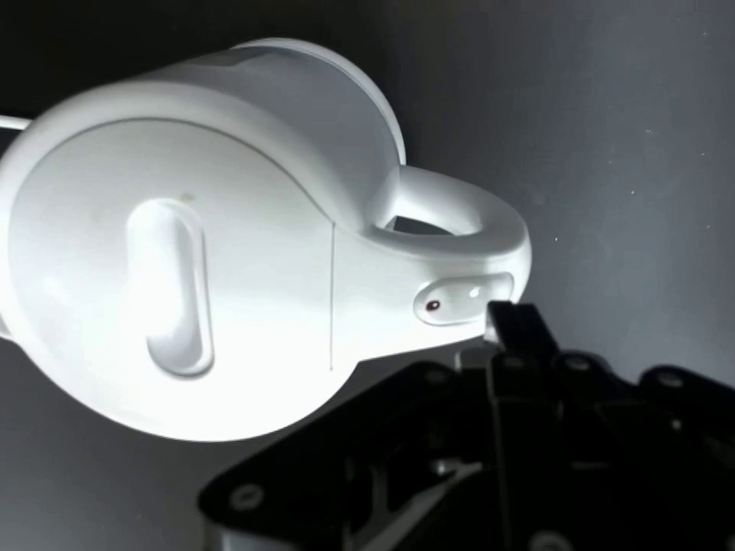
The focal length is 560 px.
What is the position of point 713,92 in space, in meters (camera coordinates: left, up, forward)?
(-0.196, 0.104, 0.304)

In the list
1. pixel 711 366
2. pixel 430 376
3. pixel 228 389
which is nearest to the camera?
pixel 430 376

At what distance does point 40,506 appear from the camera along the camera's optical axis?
48.0cm

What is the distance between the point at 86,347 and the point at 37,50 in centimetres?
22.2

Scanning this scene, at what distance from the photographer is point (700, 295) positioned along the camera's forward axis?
356 mm

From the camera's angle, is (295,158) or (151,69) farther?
(151,69)

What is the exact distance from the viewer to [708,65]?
0.298 meters

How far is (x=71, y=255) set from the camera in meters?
0.176

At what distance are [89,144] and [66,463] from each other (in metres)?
0.381

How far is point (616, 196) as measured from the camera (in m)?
0.333

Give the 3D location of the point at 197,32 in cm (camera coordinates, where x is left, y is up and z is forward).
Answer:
(9.2, 13.3, 31.7)

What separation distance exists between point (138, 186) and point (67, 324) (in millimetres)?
55

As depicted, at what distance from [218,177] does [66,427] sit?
0.362 metres

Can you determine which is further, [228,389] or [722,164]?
[722,164]

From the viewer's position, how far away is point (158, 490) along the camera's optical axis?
0.464 m

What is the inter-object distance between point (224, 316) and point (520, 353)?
0.095 meters

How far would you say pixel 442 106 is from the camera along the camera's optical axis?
0.321 m

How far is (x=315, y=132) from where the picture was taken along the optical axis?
0.178m

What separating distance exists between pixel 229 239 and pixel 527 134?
0.215 meters

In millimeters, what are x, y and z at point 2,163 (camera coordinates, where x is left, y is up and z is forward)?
(104, 32, 171)

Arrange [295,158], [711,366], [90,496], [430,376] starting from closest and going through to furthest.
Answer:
[430,376] → [295,158] → [711,366] → [90,496]

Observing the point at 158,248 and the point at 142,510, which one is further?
the point at 142,510

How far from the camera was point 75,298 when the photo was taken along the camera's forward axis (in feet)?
0.601
